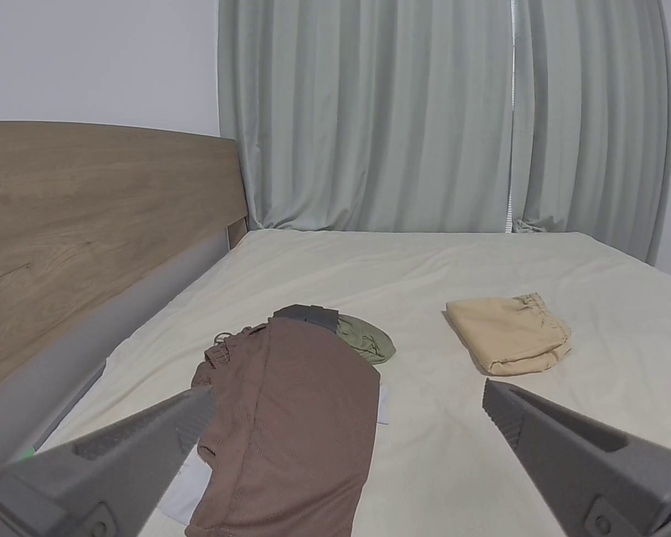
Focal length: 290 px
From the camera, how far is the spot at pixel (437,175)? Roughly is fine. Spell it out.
One hundred thirty-eight centimetres.

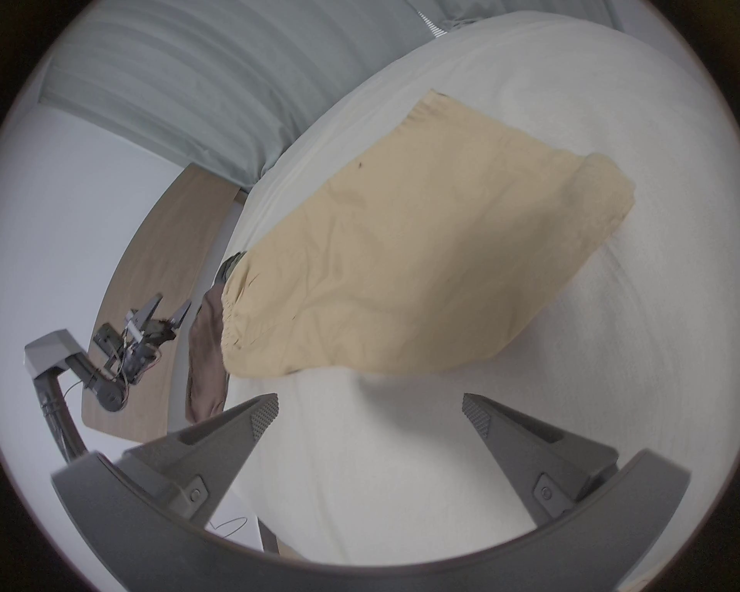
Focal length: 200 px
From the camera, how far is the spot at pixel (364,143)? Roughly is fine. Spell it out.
Thirty centimetres.

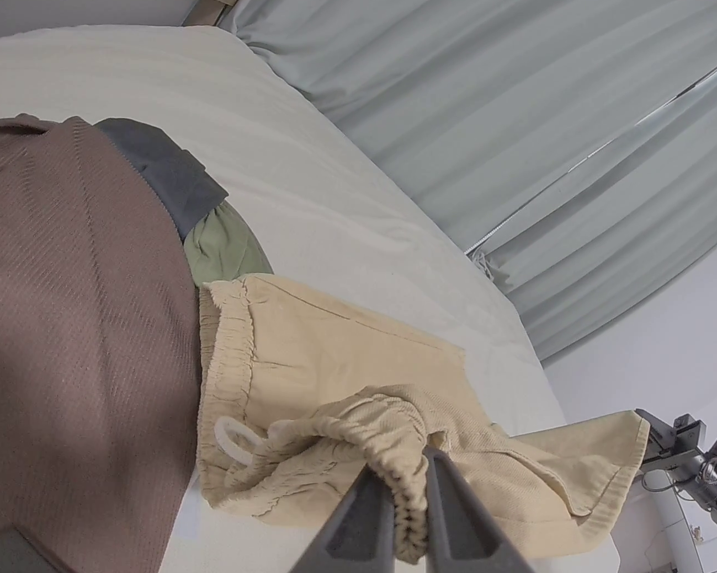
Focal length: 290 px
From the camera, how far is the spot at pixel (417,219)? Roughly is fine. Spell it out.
One hundred one centimetres.

